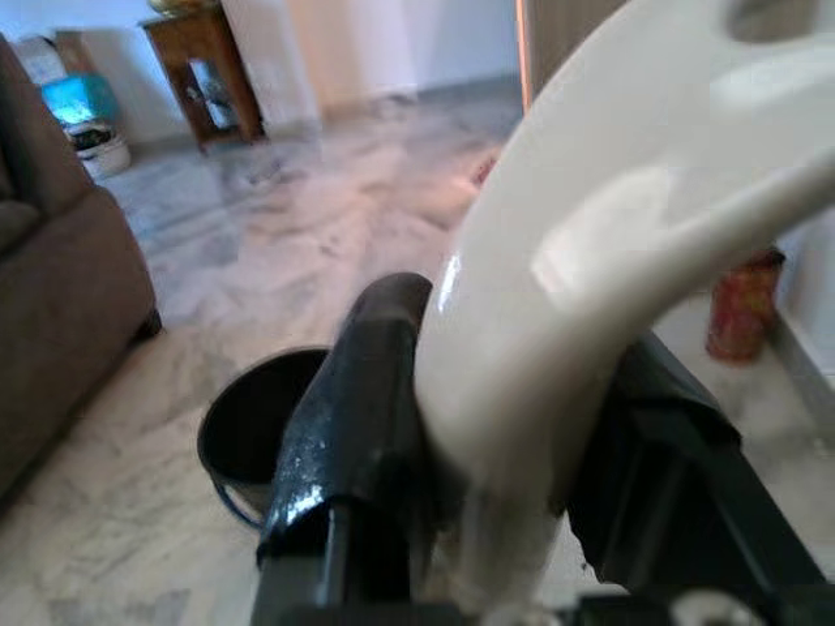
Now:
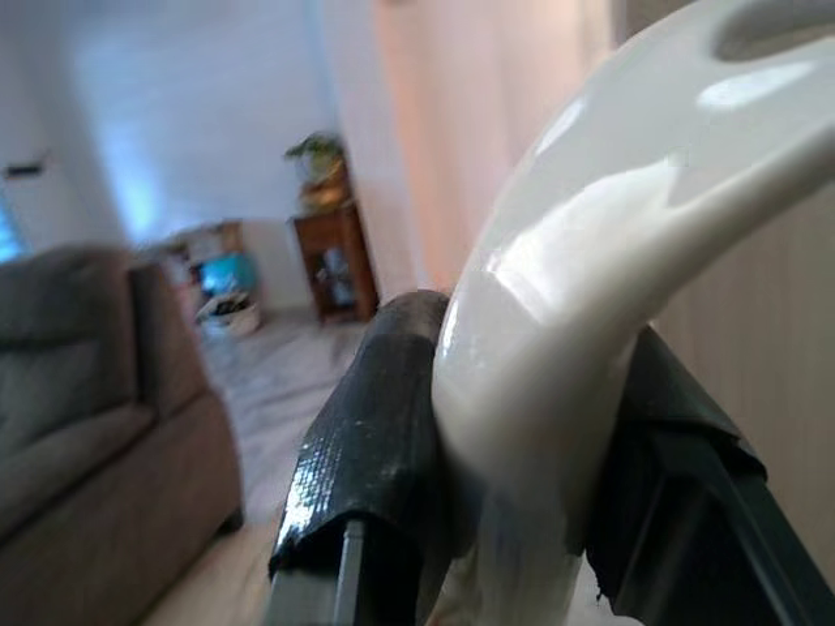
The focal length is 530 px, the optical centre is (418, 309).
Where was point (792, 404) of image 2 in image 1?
hidden
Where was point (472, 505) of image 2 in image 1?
on the gripper
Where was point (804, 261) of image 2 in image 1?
out of view
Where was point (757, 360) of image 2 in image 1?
hidden
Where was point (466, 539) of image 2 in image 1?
on the gripper
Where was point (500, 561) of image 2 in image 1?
on the gripper
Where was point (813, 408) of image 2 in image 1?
hidden
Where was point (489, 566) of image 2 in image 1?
on the gripper
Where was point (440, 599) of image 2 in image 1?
on the gripper
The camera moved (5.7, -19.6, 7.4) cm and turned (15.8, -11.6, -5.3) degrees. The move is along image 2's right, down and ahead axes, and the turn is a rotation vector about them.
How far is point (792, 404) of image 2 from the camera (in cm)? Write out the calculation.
Match in image 1: hidden, so can't triangulate
Depth by eye ~ 88.8 cm
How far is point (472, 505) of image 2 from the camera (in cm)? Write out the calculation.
Match in image 1: it moves with the camera, so can't triangulate
Depth by eye ~ 6.2 cm
